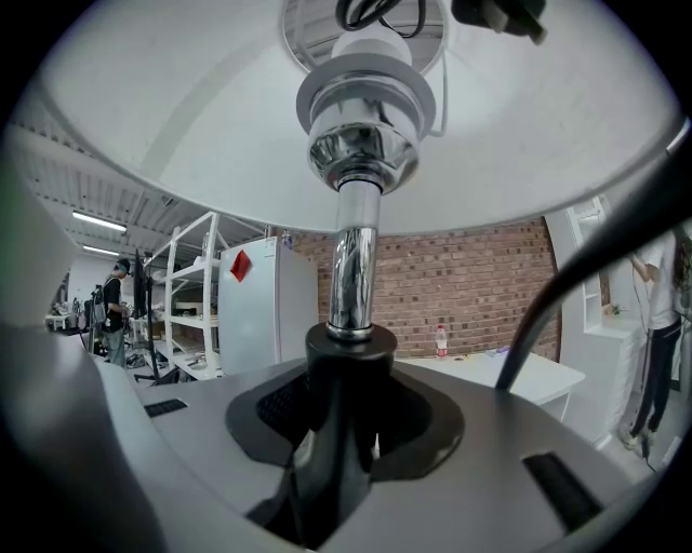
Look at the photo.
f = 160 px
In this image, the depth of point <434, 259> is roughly 115 cm.
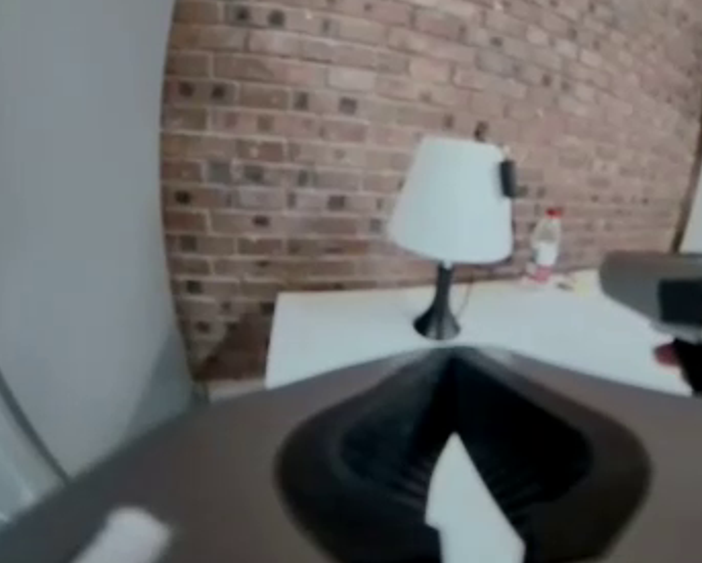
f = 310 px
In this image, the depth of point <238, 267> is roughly 80 cm.
